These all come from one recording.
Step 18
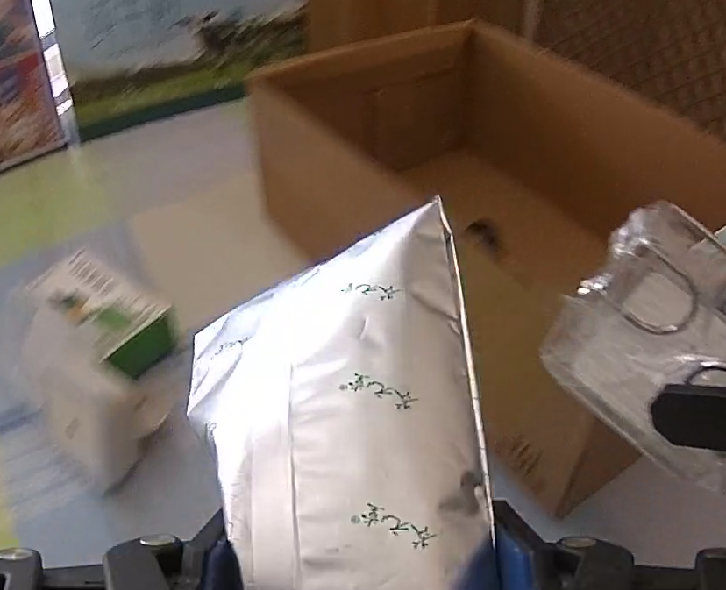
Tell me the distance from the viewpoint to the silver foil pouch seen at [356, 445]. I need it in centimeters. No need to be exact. around 12 cm
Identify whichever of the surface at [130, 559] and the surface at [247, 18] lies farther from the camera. the surface at [247, 18]
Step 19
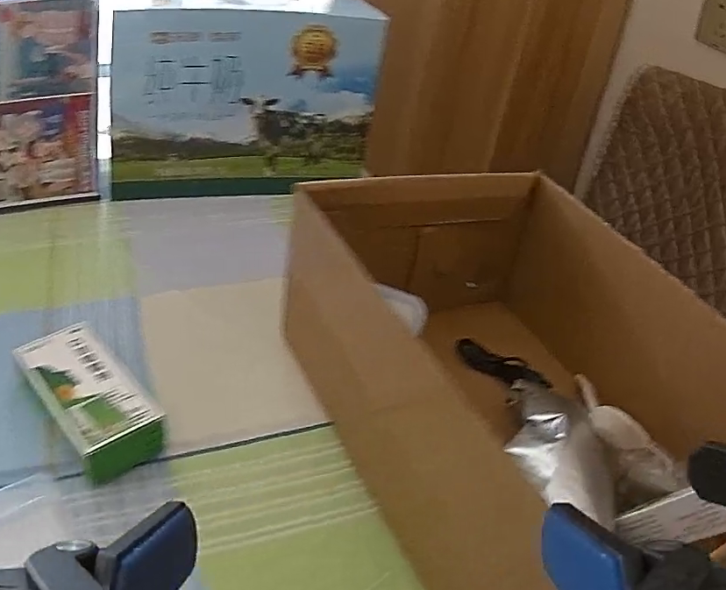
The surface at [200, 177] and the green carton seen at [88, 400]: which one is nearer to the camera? the green carton seen at [88, 400]
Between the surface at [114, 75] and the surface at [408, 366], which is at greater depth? the surface at [114, 75]
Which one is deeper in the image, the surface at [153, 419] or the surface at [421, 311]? the surface at [421, 311]
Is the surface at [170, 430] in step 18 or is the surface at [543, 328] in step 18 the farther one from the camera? the surface at [170, 430] in step 18
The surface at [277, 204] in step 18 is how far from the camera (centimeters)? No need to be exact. around 49 cm
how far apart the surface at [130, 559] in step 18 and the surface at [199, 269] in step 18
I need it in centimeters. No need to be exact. around 41 cm
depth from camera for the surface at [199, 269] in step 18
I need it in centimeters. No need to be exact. around 49 cm
